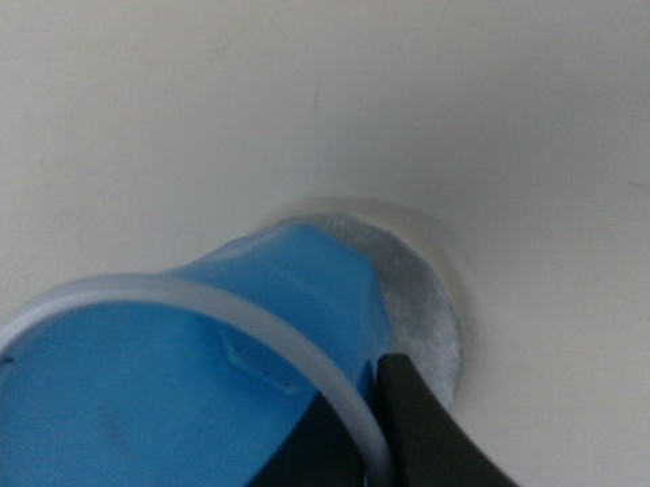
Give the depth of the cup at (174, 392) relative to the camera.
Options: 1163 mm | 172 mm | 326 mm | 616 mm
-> 172 mm
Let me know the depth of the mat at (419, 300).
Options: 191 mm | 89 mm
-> 191 mm
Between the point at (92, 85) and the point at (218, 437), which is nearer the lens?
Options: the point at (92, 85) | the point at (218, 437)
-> the point at (218, 437)
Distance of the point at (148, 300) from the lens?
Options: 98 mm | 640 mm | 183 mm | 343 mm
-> 183 mm
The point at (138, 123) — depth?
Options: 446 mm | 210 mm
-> 210 mm
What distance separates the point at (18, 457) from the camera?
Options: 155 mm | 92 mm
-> 155 mm
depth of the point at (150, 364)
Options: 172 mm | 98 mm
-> 172 mm
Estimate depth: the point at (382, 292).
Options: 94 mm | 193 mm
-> 193 mm
